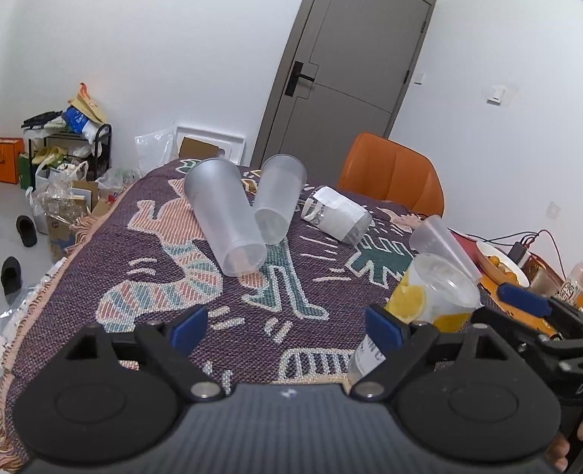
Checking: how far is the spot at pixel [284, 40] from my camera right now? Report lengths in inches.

55.5 in

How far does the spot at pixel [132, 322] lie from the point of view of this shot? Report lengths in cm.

21.1 cm

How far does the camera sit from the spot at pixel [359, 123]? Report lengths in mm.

1772 mm

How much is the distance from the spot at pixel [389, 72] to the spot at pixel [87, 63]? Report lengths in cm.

203.7 cm

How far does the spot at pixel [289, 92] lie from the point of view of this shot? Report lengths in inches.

62.8 in

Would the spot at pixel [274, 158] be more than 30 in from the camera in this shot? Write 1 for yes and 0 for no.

0

